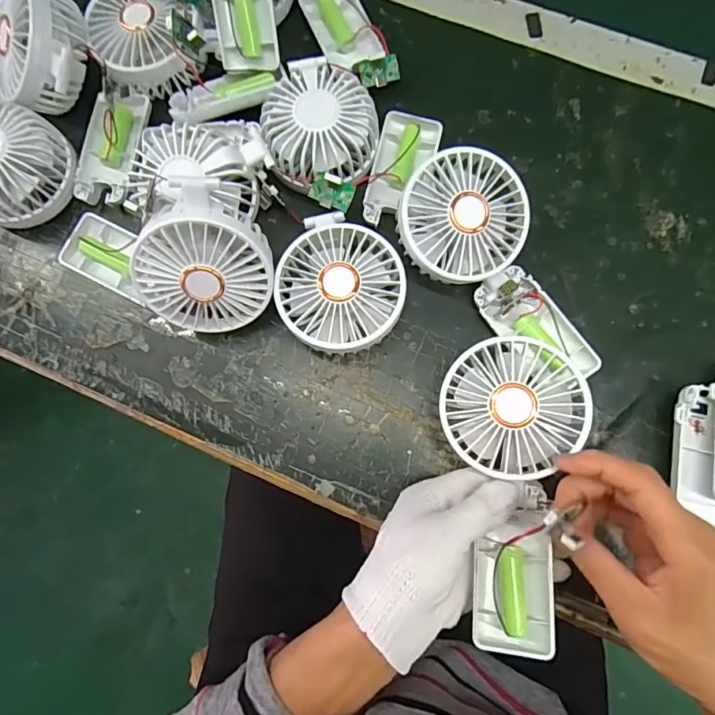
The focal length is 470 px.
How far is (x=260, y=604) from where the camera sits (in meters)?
0.443

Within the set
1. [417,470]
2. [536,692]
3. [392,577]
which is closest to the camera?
[392,577]

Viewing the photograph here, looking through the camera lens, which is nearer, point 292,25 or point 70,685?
point 292,25

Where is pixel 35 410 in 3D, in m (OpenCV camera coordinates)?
(-0.736, 0.122, 1.076)

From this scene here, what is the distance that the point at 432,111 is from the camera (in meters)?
0.380

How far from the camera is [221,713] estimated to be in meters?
0.260

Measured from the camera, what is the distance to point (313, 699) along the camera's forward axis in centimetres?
25.0

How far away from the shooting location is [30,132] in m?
0.354

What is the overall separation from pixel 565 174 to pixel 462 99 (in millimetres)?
103

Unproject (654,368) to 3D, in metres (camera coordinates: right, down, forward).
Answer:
(0.213, 0.008, 0.338)

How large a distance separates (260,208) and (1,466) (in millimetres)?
1154

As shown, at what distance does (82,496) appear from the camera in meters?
1.081

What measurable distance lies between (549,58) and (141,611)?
1.222m

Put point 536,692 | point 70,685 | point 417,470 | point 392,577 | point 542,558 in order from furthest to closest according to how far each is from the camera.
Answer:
point 70,685 > point 536,692 > point 417,470 > point 542,558 > point 392,577

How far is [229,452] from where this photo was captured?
337mm

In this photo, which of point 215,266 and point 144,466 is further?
point 144,466

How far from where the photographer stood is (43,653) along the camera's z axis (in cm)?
104.3

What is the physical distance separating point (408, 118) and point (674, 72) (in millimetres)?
225

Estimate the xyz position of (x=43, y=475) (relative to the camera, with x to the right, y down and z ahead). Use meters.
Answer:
(-0.729, 0.274, 1.095)

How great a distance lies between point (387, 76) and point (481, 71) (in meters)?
0.083

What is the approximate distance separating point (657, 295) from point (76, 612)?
4.161ft

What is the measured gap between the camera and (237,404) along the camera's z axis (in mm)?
343
